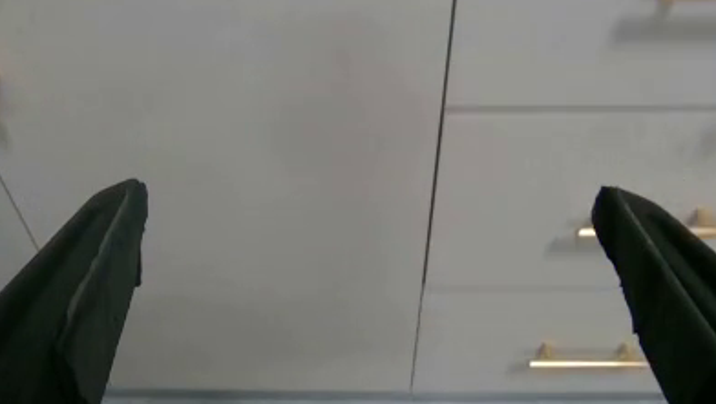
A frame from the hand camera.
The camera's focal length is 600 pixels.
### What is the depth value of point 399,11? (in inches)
around 14.2in

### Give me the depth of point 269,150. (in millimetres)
around 429mm

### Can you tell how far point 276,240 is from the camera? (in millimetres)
around 489mm

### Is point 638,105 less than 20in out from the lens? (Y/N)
Y

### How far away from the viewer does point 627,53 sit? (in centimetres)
around 38.1cm

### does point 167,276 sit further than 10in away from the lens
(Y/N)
Y

